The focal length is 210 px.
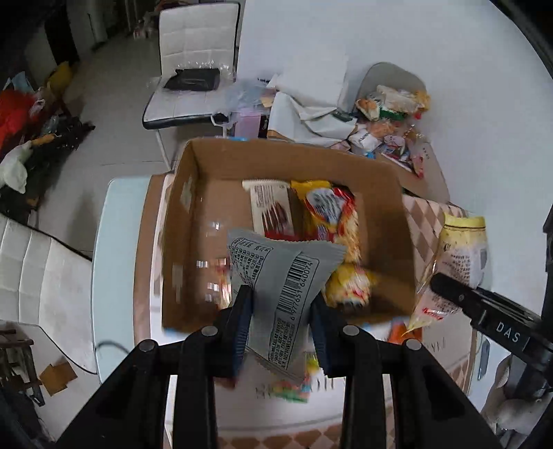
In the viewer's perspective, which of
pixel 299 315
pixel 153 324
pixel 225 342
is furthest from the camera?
pixel 153 324

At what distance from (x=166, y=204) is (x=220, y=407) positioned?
1.157ft

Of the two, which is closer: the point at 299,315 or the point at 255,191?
the point at 299,315

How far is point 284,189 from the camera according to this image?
13.00 inches

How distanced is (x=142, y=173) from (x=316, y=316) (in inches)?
49.53

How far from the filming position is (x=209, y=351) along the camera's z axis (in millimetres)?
71

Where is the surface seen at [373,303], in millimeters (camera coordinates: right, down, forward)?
(171, 121, 331)

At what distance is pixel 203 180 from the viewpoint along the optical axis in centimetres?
33.6

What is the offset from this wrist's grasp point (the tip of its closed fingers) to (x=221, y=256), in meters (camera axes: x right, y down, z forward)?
(-0.080, -0.001, 0.181)

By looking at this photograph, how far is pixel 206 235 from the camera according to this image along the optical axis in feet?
1.039

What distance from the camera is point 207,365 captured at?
0.207 feet

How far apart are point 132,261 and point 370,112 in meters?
0.932

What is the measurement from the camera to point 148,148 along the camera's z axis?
1055mm

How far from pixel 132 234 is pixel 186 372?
32.9 cm

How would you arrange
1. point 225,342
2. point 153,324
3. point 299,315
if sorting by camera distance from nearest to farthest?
1. point 225,342
2. point 299,315
3. point 153,324

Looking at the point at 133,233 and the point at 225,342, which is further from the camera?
the point at 133,233

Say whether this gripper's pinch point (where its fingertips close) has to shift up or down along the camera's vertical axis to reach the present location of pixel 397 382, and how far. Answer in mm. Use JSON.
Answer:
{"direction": "down", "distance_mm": 25}

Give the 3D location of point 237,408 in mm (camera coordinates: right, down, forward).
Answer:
(-61, 280, 254)

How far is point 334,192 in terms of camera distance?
34.8 cm

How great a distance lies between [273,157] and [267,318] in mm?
233

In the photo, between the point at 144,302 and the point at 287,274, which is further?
the point at 144,302

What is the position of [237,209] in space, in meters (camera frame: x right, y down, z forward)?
(-0.060, -0.040, 0.337)

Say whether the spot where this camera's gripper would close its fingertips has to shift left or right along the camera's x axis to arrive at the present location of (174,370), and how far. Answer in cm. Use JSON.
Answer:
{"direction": "left", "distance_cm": 4.0}

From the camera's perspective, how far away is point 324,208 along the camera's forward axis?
0.323 m

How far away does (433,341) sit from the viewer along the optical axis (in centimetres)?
34.1

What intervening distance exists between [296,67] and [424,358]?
0.964m

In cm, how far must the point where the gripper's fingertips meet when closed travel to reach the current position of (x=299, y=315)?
2.5
